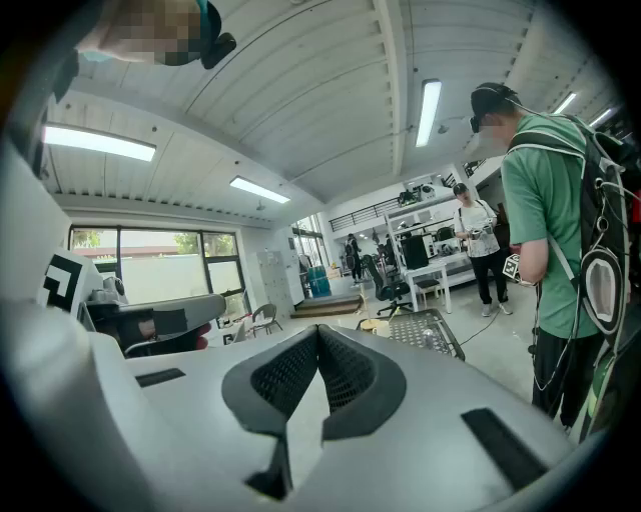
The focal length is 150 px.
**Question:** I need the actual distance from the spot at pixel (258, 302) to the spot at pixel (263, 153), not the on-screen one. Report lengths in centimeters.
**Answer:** 297.4 cm.

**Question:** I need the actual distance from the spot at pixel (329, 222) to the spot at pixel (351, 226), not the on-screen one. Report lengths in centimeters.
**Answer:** 109.2 cm.

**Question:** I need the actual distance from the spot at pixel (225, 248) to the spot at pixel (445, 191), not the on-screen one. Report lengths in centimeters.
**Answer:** 742.9 cm.

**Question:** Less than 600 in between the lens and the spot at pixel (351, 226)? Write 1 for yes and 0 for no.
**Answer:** 1

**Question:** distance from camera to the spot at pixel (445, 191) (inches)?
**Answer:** 176.2 in.

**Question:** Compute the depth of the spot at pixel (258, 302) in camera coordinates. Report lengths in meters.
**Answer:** 3.235 m.

